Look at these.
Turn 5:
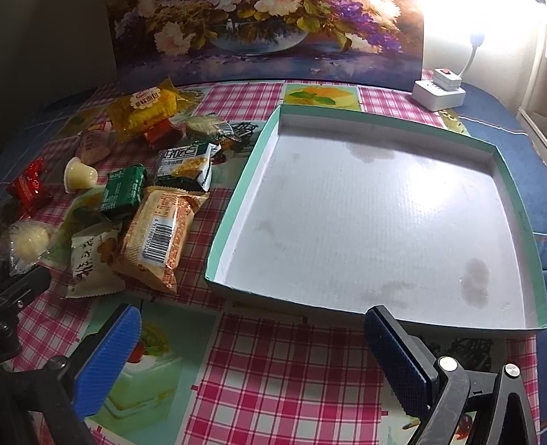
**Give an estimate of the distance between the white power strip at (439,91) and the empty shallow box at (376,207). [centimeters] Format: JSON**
{"estimate_cm": 27.2}

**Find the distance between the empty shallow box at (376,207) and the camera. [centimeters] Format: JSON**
{"estimate_cm": 23.9}

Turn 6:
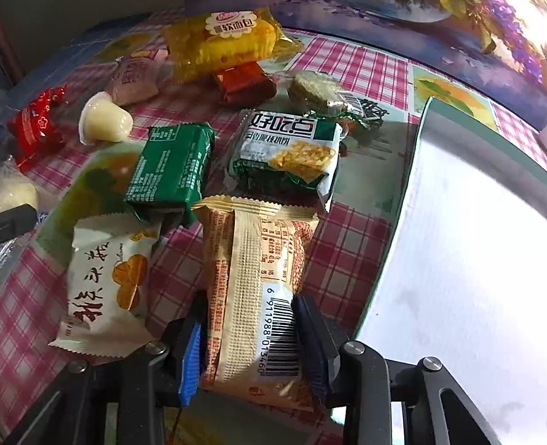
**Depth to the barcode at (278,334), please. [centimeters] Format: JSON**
{"estimate_cm": 9.4}

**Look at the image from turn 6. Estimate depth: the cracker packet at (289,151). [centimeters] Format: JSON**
{"estimate_cm": 15.1}

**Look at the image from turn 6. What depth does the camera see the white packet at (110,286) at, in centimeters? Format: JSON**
{"estimate_cm": 12.0}

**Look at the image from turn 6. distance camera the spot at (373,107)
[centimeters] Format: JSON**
{"estimate_cm": 21.4}

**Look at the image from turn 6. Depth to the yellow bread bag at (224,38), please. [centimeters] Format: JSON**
{"estimate_cm": 17.3}

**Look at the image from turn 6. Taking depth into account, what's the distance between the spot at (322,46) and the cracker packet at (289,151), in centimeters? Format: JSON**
{"estimate_cm": 22.1}

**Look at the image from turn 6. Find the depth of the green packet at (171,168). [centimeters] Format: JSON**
{"estimate_cm": 14.8}

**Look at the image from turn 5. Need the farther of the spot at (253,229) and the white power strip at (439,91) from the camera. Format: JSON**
{"estimate": "white power strip at (439,91)"}

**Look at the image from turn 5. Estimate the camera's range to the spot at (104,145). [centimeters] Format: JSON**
{"estimate_cm": 31.8}

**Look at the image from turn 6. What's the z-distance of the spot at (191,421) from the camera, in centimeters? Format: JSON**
{"estimate_cm": 10.3}

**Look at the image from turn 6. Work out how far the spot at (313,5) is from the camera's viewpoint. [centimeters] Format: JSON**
{"estimate_cm": 27.2}

